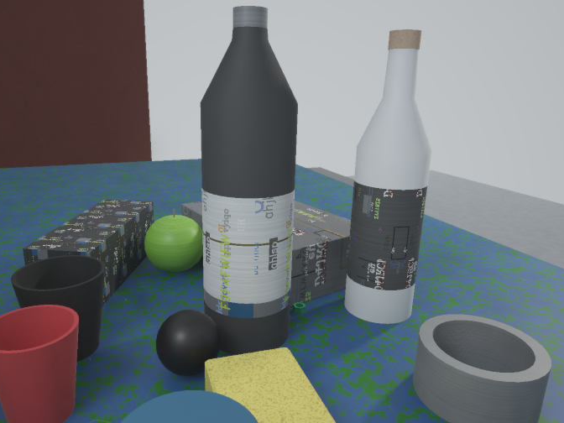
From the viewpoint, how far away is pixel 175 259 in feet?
1.868

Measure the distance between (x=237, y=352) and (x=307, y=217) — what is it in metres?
0.245

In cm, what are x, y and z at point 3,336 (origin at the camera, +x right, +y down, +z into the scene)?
(-21.3, 9.6, 33.3)

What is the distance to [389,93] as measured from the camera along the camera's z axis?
454 millimetres

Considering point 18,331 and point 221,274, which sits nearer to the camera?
point 18,331

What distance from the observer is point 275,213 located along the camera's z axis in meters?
0.397

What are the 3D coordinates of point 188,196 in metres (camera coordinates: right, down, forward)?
(-0.209, -0.033, 0.989)

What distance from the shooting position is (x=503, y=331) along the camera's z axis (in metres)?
0.402

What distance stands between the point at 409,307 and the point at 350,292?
0.067 metres

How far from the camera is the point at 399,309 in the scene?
49.4 centimetres

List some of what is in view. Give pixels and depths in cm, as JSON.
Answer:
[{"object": "bottle", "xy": [389, 194], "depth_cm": 45.6}, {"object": "cup", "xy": [36, 370], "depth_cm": 30.1}]

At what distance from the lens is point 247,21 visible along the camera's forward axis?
0.371 m

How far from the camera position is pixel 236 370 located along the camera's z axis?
0.343m

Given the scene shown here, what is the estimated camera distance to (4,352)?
28.9cm

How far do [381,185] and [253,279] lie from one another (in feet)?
0.529

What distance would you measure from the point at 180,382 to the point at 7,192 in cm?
81.5

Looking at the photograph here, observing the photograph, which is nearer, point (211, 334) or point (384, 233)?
point (211, 334)
